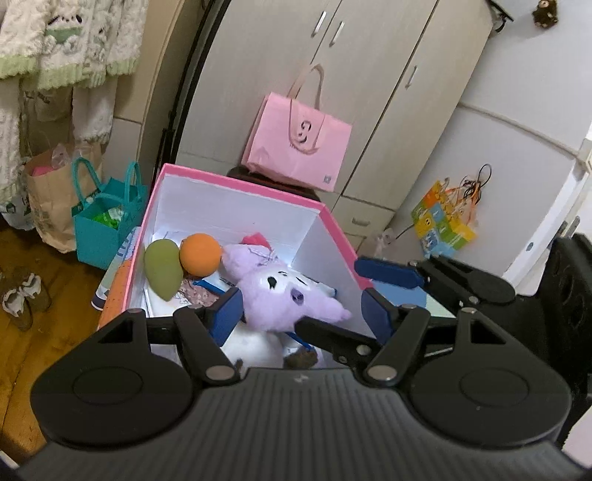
<question>Need to know if point (440,295) is further from the camera than point (359,169). Yes or no?</question>
<answer>no</answer>
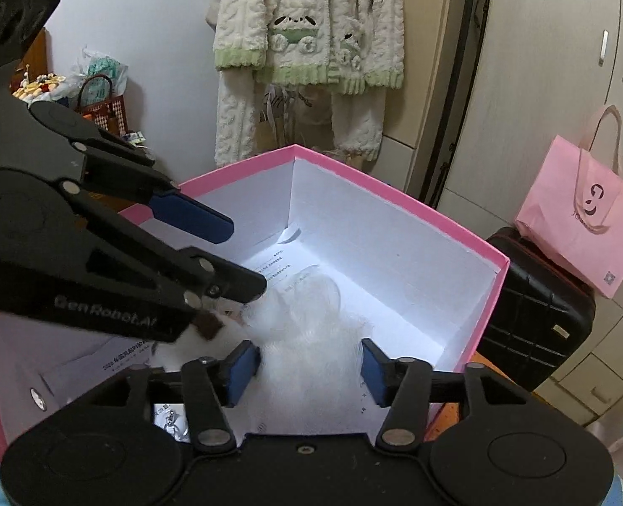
<question>Need to know if point (99,108) is further from the camera than point (141,91). Yes or no?</question>
<answer>no</answer>
